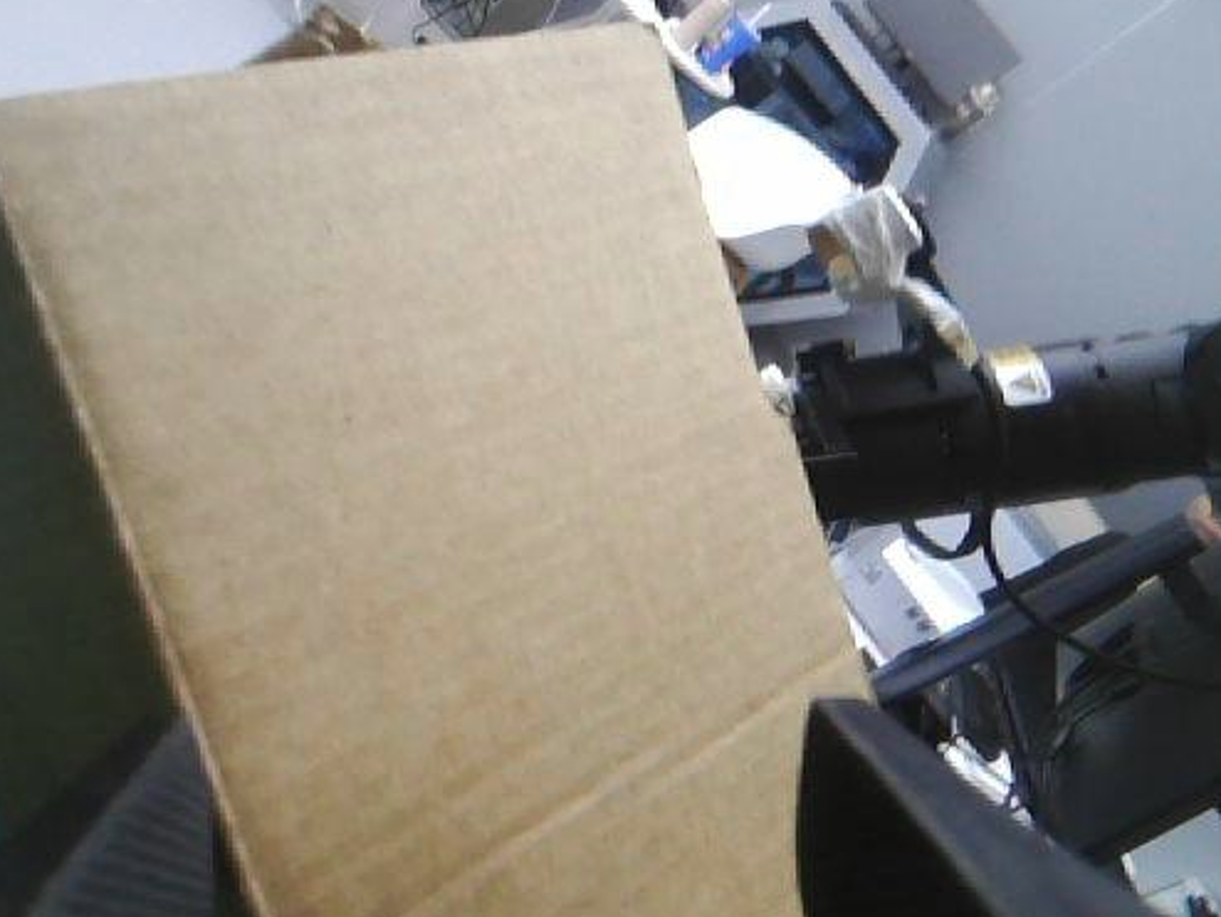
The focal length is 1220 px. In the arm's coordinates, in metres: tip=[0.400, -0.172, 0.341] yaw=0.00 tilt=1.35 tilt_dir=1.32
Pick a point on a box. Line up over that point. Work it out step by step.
Box: pixel (312, 406)
Spot straight below the gripper: (392, 865)
Offset right in the image ≈ -0.031 m
Offset up in the image ≈ 0.033 m
Image right, in the arm's axes = (cos(yaw), sin(yaw)) = (cos(0.00), sin(0.00)) = (1.000, 0.000)
Image up, in the arm's axes = (-sin(yaw), cos(yaw)) = (0.000, 1.000)
Move = offset right × image right + offset up × image up = -0.031 × (1.000, 0.000) + 0.033 × (0.000, 1.000) = (-0.031, 0.033) m
Goal = tip + move = (0.400, -0.172) + (-0.031, 0.033) = (0.369, -0.139) m
Length of the move = √((-0.031)² + 0.033²) = 0.045 m
Already lined up (within 0.02 m)? 0.045 ≥ 0.02, so no
